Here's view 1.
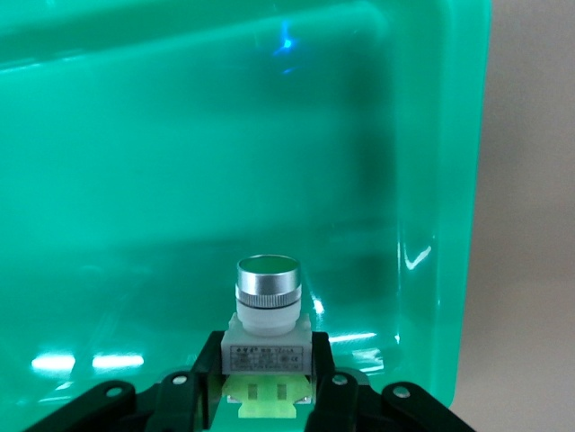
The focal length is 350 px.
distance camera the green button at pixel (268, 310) 5.4in
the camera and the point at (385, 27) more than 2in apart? yes
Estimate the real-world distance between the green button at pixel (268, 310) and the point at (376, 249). 3.3in
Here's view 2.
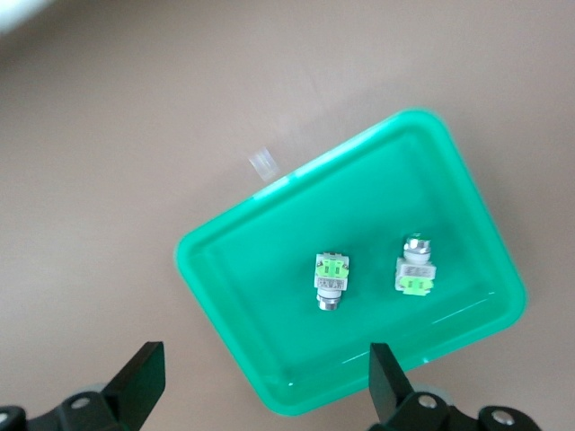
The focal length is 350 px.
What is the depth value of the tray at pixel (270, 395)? 16.8in
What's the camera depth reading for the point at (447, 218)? 15.4in
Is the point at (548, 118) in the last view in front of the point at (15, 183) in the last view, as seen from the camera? yes
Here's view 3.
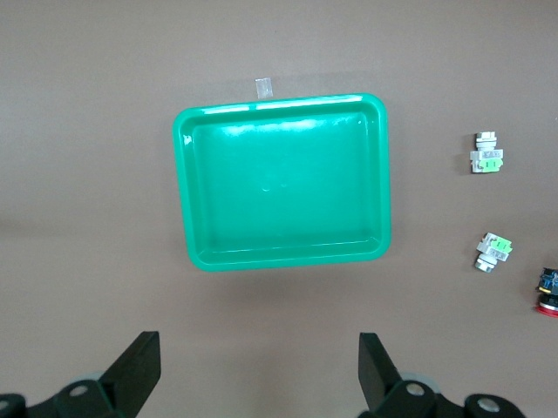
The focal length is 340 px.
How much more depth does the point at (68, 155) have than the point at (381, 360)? 17.1in
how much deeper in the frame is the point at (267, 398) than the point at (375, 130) 4.8in
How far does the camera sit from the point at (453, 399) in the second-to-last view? 17.3in
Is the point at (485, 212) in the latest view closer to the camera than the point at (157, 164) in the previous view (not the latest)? no
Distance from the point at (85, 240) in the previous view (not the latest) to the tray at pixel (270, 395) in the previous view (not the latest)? 12.1in
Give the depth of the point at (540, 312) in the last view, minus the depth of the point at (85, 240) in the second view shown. 5.8in
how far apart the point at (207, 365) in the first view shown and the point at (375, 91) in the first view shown 5.2in
